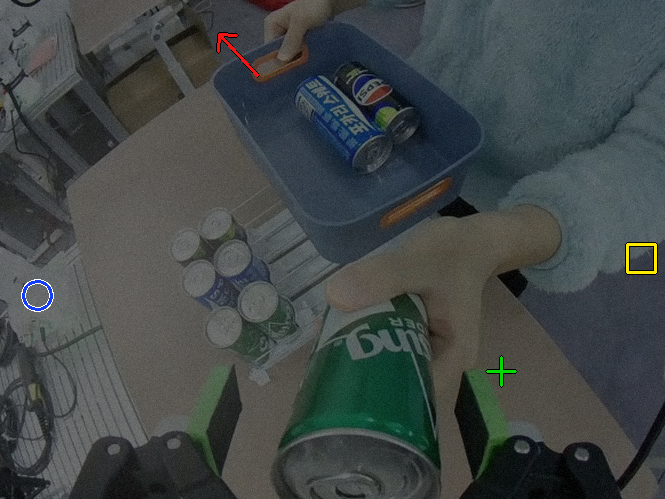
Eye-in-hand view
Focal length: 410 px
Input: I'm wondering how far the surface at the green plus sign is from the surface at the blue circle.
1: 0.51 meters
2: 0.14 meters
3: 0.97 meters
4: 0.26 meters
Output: 3
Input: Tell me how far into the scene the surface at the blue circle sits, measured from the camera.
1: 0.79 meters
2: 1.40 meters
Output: 1
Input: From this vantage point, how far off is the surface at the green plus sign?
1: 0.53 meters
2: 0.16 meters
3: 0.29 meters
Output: 1
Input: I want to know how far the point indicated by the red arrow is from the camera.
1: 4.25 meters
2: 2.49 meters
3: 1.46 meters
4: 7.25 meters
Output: 2
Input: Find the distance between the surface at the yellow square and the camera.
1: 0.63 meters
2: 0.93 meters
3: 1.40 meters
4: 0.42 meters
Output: 3
